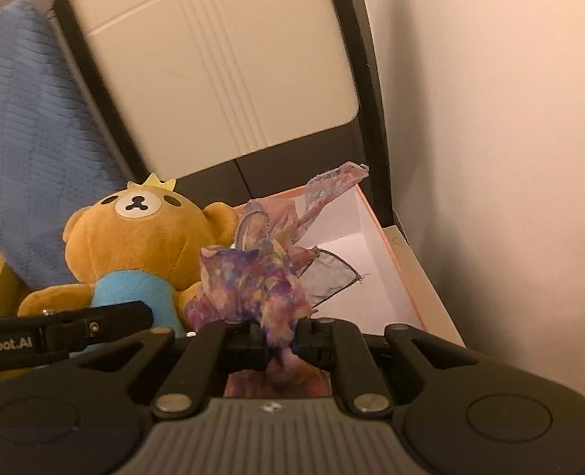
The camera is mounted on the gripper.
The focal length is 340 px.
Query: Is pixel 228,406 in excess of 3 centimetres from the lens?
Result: Yes.
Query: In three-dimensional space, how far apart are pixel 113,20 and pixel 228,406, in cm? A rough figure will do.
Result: The straight-line distance between pixel 113,20 and pixel 228,406 is 42 centimetres.
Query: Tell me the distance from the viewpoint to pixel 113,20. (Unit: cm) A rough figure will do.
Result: The depth of pixel 113,20 is 29 centimetres.
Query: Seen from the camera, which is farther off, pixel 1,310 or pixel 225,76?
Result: Between pixel 1,310 and pixel 225,76, the one lying at greater depth is pixel 1,310.
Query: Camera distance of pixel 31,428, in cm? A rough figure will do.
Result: The estimated depth of pixel 31,428 from the camera is 4 centimetres.
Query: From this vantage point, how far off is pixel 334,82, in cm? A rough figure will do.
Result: The camera sees pixel 334,82 at a depth of 38 centimetres.
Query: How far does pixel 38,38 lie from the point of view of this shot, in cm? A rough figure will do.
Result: From the viewpoint of this photo, pixel 38,38 is 25 centimetres away.
